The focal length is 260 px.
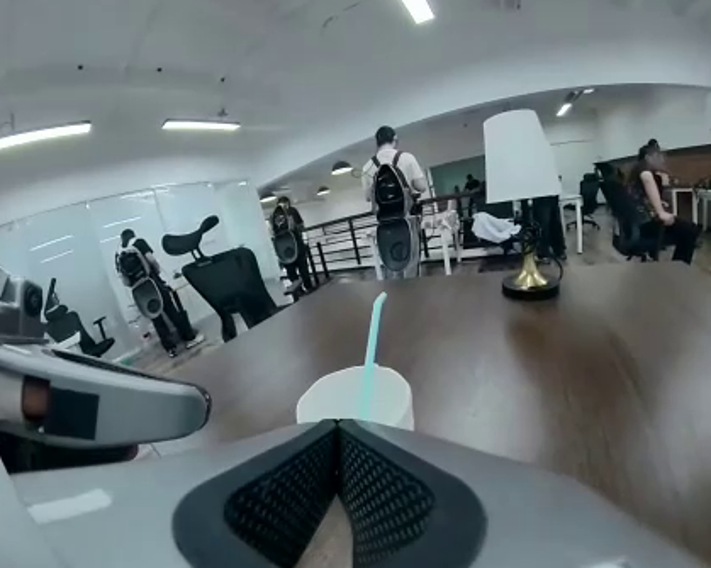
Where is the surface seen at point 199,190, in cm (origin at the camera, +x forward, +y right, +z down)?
(405.7, -277.8, -171.2)

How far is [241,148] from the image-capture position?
15.216 feet

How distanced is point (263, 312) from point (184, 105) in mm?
4089

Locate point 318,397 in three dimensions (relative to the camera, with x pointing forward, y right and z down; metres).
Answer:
(0.216, -0.033, 0.102)

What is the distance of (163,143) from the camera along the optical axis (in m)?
3.446

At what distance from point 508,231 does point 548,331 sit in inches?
106.58

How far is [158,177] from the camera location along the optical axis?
3.427m

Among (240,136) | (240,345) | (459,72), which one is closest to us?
(240,345)

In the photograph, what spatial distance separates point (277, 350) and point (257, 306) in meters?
0.995

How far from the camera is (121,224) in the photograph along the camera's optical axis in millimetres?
2992

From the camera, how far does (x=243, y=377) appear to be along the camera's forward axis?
1.419 feet

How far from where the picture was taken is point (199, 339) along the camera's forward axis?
9.909ft

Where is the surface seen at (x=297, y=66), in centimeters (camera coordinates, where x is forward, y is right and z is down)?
(331.0, -85.9, -340.2)

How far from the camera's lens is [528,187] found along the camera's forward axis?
1.392 feet

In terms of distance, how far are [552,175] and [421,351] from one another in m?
0.414

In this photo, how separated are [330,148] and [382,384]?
4438 millimetres

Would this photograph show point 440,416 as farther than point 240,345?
No

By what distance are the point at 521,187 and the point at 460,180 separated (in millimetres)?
4241

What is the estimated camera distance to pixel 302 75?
3.476m

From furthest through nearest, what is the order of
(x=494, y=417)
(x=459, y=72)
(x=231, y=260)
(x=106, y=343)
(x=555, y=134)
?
(x=555, y=134), (x=459, y=72), (x=106, y=343), (x=231, y=260), (x=494, y=417)

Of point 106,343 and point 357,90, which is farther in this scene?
point 357,90

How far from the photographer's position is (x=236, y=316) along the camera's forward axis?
4.839 ft

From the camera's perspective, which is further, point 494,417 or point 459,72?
point 459,72
